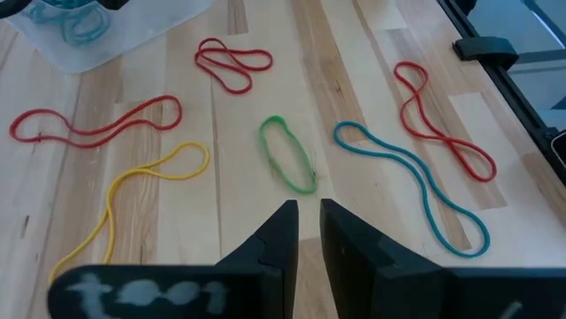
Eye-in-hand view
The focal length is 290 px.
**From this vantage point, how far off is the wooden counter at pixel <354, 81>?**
278 mm

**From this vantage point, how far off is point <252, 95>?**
267 mm

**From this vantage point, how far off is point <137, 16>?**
317 mm

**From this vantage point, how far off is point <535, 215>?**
215 mm

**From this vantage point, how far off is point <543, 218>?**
215 mm

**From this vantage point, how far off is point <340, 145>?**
242 mm

